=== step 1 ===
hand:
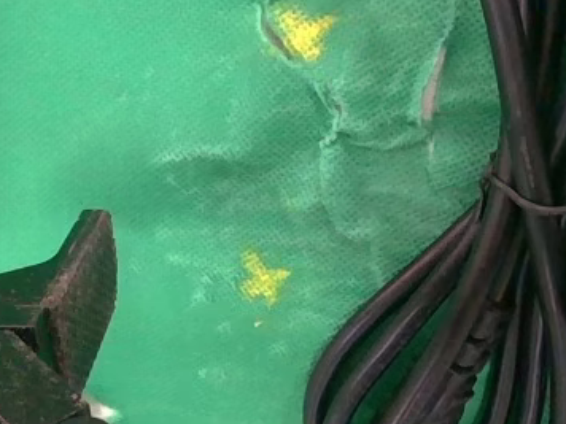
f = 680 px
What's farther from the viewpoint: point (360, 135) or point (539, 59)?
point (360, 135)
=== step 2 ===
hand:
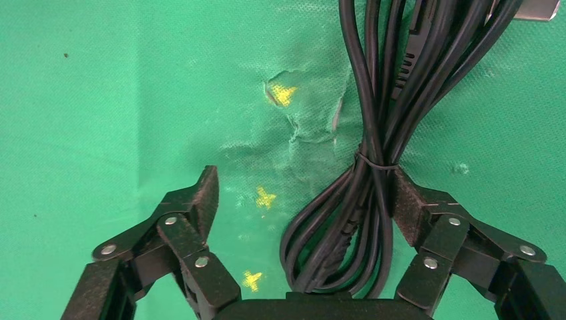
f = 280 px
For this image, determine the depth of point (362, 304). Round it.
roughly 3 in
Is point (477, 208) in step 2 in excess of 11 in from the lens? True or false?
false
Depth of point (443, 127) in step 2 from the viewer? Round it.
roughly 5 in
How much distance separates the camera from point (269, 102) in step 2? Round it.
roughly 6 in
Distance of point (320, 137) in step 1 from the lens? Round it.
roughly 6 in
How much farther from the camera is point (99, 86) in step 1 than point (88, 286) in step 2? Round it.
3 in
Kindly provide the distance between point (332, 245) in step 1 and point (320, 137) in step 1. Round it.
roughly 1 in
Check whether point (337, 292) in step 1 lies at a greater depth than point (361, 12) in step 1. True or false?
true
